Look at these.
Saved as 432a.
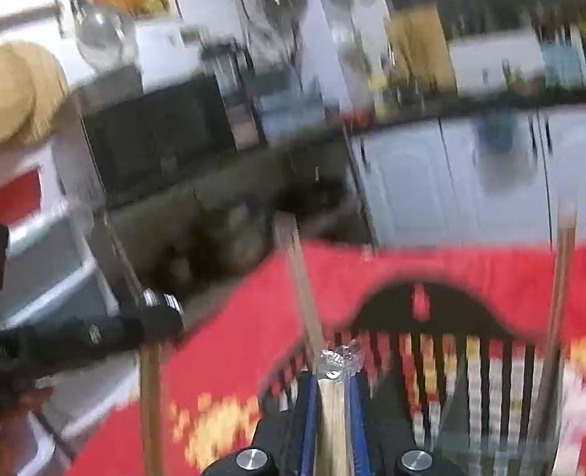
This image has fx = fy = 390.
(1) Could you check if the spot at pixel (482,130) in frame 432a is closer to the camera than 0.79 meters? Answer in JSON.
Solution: {"answer": false}
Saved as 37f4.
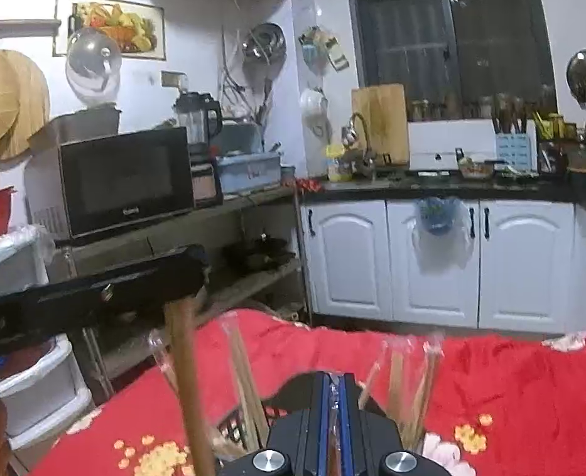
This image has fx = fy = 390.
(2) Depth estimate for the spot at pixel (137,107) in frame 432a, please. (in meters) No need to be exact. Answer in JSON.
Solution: {"answer_m": 0.9}
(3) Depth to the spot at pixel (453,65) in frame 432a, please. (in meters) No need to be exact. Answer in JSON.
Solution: {"answer_m": 1.8}
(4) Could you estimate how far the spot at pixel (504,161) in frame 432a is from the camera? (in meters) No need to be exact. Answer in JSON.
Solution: {"answer_m": 1.4}
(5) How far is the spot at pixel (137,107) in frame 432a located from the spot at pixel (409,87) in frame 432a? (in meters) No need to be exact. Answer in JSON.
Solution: {"answer_m": 1.5}
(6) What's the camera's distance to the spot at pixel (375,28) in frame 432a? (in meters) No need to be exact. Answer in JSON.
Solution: {"answer_m": 1.9}
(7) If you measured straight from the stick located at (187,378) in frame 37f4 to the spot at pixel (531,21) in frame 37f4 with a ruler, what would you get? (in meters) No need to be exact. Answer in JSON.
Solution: {"answer_m": 2.4}
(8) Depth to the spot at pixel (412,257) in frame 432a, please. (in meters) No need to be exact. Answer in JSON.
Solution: {"answer_m": 0.6}
